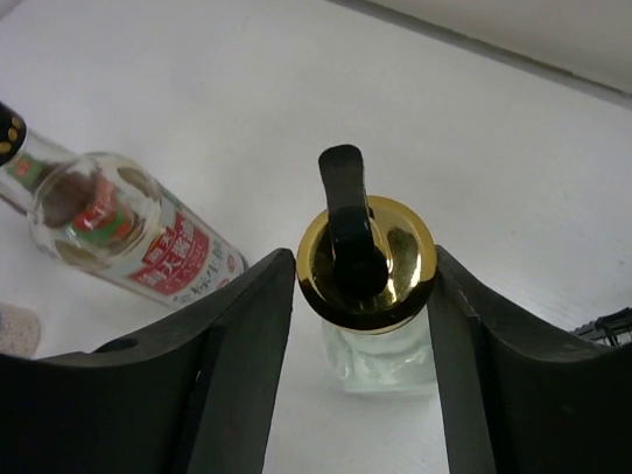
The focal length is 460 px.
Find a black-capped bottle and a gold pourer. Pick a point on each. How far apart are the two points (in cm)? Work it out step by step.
Black-capped bottle: pixel (128, 235), depth ≈ 23.3 cm
Gold pourer: pixel (365, 255), depth ≈ 10.9 cm
Difference across the image ≈ 12.3 cm
Depth difference = 23.3 - 10.9 = 12.4 cm
Total distance = √(difference across the image² + depth difference²) = √(12.3² + 12.4²) = 17.5 cm
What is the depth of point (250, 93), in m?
0.47
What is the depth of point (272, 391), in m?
0.12
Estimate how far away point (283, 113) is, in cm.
45.9
